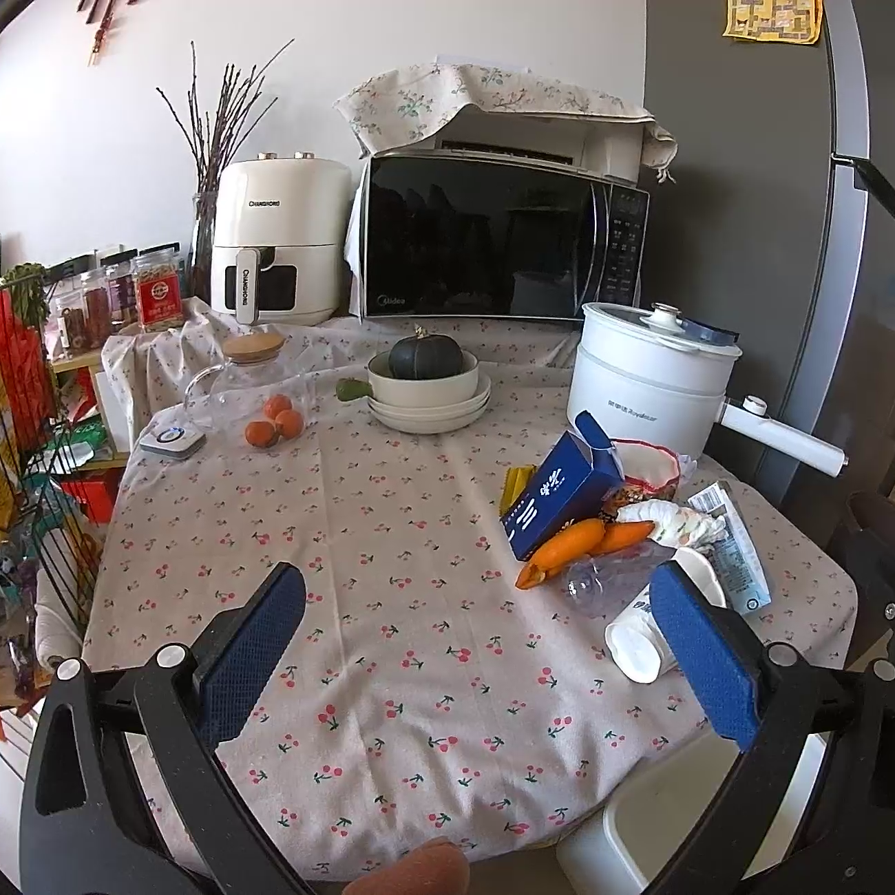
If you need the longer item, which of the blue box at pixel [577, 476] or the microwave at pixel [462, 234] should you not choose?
the blue box
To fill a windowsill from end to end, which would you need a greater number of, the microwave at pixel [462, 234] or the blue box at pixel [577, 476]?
the blue box
